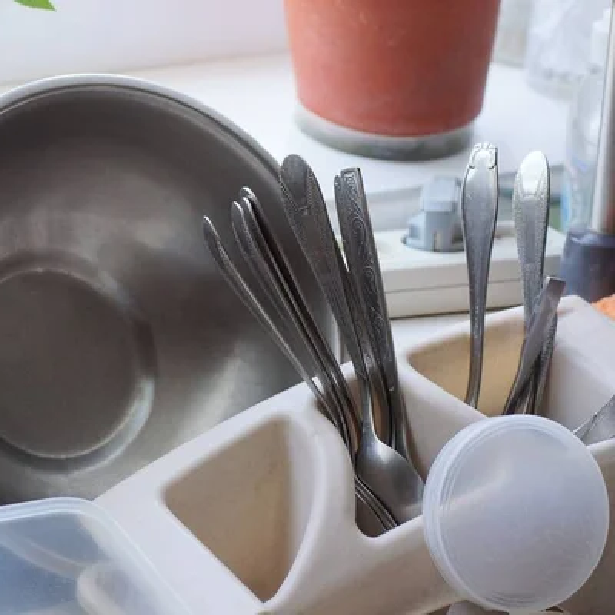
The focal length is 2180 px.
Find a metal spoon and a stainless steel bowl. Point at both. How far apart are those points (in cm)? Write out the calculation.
Metal spoon: at (345, 314), depth ~ 114.4 cm
Stainless steel bowl: at (71, 291), depth ~ 130.8 cm
Offset across the image ~ 15.0 cm
Depth offset = 130.8 - 114.4 = 16.4 cm
Total distance = sqrt(offset across the image**2 + depth offset**2) = sqrt(15.0**2 + 16.4**2) = 22.2 cm
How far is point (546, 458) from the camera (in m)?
1.029
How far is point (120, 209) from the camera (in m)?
1.320
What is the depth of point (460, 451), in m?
1.024
